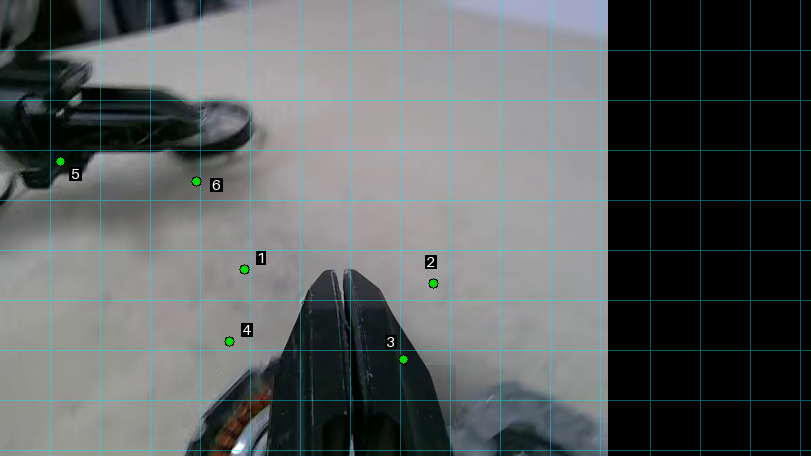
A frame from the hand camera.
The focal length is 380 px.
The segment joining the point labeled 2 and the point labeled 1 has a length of 10.8 cm.
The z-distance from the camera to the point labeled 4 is 18.8 cm.
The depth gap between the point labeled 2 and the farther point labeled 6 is 8.4 cm.
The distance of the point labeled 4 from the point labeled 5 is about 14.5 cm.
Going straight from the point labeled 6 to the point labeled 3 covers 24.9 cm.
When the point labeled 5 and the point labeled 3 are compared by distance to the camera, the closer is the point labeled 3.
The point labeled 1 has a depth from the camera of 22.3 cm.
